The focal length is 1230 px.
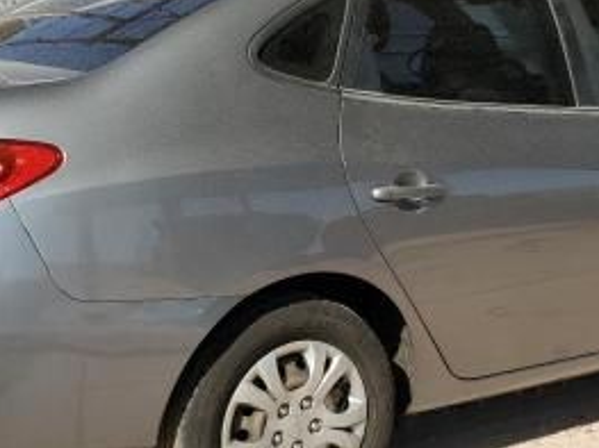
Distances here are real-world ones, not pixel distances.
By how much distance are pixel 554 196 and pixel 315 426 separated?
97 cm

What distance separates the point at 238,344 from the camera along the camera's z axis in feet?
9.97

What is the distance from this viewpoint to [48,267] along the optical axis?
2735 mm

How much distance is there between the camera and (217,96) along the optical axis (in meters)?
3.01

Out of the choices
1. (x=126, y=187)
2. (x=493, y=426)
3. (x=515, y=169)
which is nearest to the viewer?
(x=126, y=187)

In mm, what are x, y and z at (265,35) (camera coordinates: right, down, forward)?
(-86, -478, 3154)

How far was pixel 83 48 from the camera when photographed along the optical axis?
3208 mm

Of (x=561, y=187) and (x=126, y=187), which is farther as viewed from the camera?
(x=561, y=187)

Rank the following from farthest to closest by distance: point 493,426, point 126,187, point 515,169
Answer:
point 493,426, point 515,169, point 126,187

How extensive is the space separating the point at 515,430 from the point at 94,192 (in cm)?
193

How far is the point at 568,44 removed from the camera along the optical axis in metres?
3.73

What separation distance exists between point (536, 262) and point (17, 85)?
5.03 feet

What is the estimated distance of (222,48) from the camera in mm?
3076

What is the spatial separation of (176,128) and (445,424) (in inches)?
67.4

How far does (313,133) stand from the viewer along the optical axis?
10.3ft

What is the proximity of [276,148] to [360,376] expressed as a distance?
67 cm

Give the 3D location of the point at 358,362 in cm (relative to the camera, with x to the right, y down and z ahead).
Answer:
(16, 37, 327)

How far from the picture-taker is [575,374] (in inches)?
150

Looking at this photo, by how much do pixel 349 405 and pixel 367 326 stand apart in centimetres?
22

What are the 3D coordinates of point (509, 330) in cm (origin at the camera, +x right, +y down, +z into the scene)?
(61, 31, 355)

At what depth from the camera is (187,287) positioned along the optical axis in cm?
289

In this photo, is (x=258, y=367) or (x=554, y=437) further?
(x=554, y=437)
